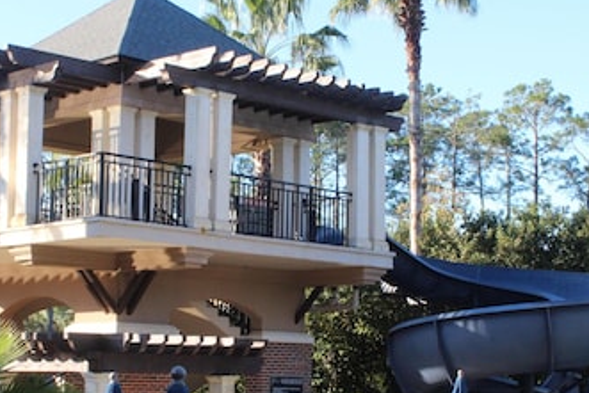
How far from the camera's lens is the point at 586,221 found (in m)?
33.6

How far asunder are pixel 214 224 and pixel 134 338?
2.22 metres

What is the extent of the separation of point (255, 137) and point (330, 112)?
7.59 feet

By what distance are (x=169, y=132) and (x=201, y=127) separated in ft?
13.2

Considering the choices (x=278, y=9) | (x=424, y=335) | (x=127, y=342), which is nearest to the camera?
(x=127, y=342)

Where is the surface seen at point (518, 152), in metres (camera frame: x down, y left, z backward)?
(-2.38, -12.01, -68.80)

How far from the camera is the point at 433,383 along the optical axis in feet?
76.1

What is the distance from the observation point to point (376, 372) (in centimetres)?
3185

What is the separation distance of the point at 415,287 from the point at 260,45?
14088 millimetres

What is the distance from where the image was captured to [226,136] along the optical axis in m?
20.5

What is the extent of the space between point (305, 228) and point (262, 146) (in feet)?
11.2

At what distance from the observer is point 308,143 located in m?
23.8

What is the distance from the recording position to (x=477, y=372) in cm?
2233

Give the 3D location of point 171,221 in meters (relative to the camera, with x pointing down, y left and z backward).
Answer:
(0.40, 1.98, -20.56)

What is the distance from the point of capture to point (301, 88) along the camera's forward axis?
21.7 m

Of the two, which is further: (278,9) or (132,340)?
(278,9)

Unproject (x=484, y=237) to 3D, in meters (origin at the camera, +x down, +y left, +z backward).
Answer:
(1.09, -5.05, -33.91)

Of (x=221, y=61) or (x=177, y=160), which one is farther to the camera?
(x=177, y=160)

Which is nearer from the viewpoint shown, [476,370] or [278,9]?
[476,370]

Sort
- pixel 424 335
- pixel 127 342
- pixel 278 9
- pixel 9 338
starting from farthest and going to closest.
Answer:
pixel 278 9 → pixel 424 335 → pixel 127 342 → pixel 9 338

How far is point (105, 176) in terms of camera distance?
65.1 feet

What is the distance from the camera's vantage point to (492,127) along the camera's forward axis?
67.9 metres

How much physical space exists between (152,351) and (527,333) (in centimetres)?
651
